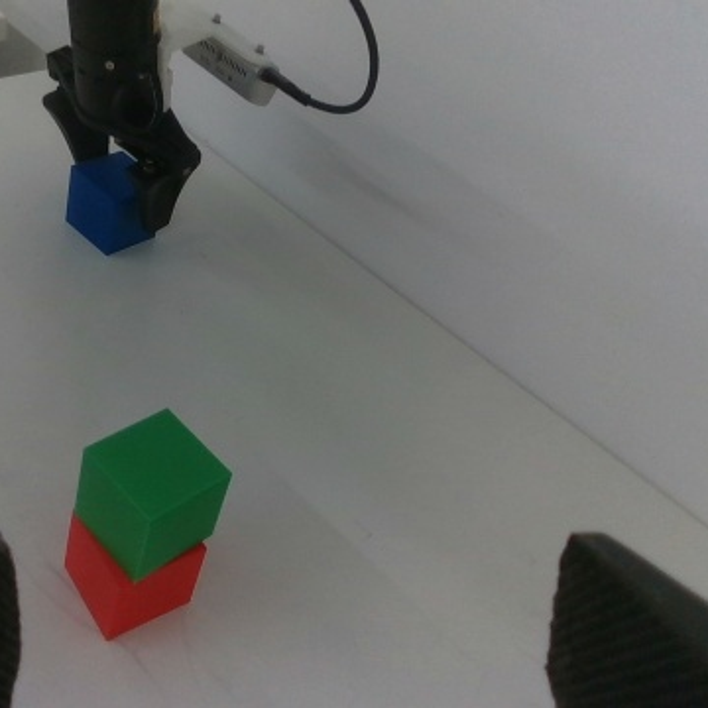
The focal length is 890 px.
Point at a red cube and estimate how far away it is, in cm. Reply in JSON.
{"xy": [130, 587], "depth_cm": 43.5}
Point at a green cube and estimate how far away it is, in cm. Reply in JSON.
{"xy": [156, 482], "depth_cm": 40.4}
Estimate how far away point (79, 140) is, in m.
0.66
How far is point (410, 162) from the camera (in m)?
0.69
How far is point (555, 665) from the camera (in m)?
0.12
